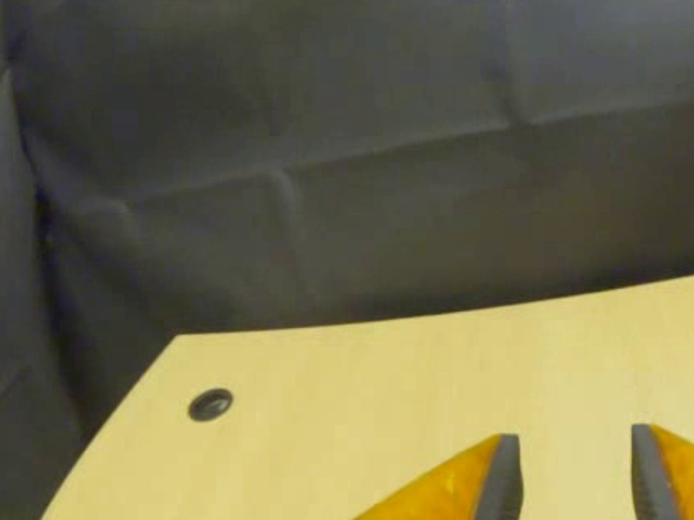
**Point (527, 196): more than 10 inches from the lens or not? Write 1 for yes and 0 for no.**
1

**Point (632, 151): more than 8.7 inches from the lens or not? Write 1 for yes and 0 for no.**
1

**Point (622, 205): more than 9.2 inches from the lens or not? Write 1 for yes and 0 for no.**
1

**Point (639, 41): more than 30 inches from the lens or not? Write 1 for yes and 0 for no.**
0

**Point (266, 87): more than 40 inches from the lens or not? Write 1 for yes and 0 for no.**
0

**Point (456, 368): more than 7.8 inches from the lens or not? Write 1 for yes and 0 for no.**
1

